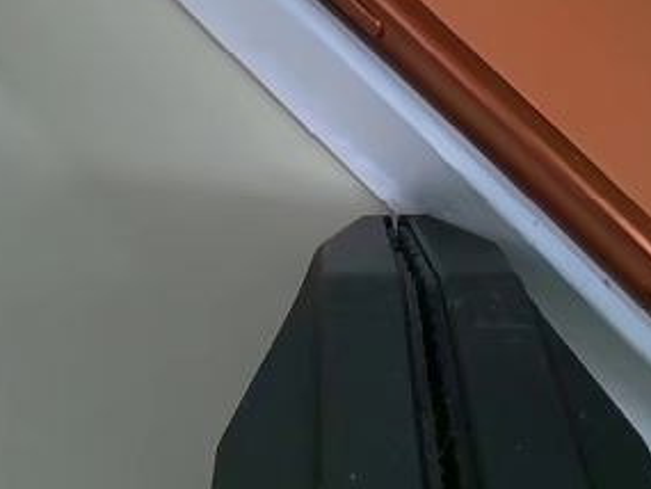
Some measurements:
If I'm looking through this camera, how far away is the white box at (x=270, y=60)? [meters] 0.101
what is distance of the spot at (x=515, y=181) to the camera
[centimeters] 8.9
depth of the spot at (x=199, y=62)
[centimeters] 10.9
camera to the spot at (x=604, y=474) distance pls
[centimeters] 6.3
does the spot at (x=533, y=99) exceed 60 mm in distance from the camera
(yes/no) yes
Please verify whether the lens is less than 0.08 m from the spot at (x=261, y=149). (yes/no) no
